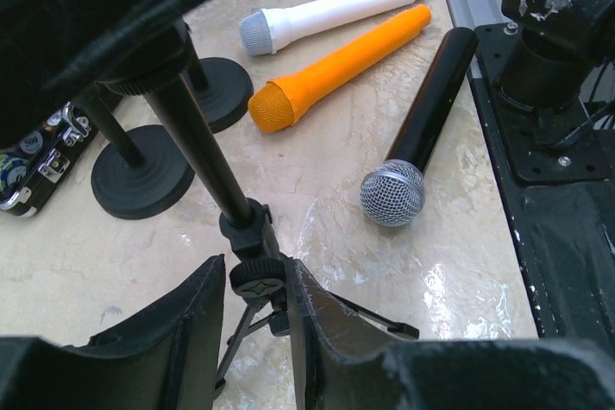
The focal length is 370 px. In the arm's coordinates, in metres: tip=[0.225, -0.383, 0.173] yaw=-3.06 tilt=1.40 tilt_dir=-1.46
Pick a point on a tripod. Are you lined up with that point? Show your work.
Tripod: at (148, 77)
Going straight down, the gripper lands at: (254, 266)
Error right in the picture ≈ 0.001 m
Error up in the picture ≈ 0.002 m
Picture right, in the arm's axes = (cos(yaw), sin(yaw)) = (cos(-3.06), sin(-3.06)) = (-0.997, -0.082)
Picture up, in the arm's axes = (-sin(yaw), cos(yaw)) = (0.082, -0.997)
Move = error right * picture right + error up * picture up = 0.001 * (-0.997, -0.082) + 0.002 * (0.082, -0.997) = (-0.001, -0.002) m
Goal = tip + move = (0.225, -0.383) + (-0.001, -0.002) = (0.224, -0.385) m
Distance to move = sqrt((-0.001)^2 + (-0.002)^2) = 0.002 m
Lined up (within 0.02 m)? 0.002 < 0.02, so yes
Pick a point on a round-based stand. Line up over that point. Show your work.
Round-based stand: at (222, 98)
Going straight down, the gripper lands at: (254, 266)
Error right in the picture ≈ -0.074 m
Error up in the picture ≈ 0.254 m
Picture right, in the arm's axes = (cos(yaw), sin(yaw)) = (cos(-3.06), sin(-3.06)) = (-0.997, -0.082)
Picture up, in the arm's axes = (-sin(yaw), cos(yaw)) = (0.082, -0.997)
Move = error right * picture right + error up * picture up = -0.074 * (-0.997, -0.082) + 0.254 * (0.082, -0.997) = (0.095, -0.247) m
Goal = tip + move = (0.225, -0.383) + (0.095, -0.247) = (0.320, -0.630) m
Distance to move = sqrt(0.095^2 + (-0.247)^2) = 0.265 m
Lined up before moving (within 0.02 m)? 0.265 >= 0.02, so no
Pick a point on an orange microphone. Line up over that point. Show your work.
Orange microphone: at (291, 92)
Going straight down, the gripper lands at: (254, 266)
Error right in the picture ≈ 0.005 m
Error up in the picture ≈ 0.219 m
Picture right, in the arm's axes = (cos(yaw), sin(yaw)) = (cos(-3.06), sin(-3.06)) = (-0.997, -0.082)
Picture up, in the arm's axes = (-sin(yaw), cos(yaw)) = (0.082, -0.997)
Move = error right * picture right + error up * picture up = 0.005 * (-0.997, -0.082) + 0.219 * (0.082, -0.997) = (0.013, -0.219) m
Goal = tip + move = (0.225, -0.383) + (0.013, -0.219) = (0.238, -0.602) m
Distance to move = sqrt(0.013^2 + (-0.219)^2) = 0.219 m
Lined up before moving (within 0.02 m)? 0.219 >= 0.02, so no
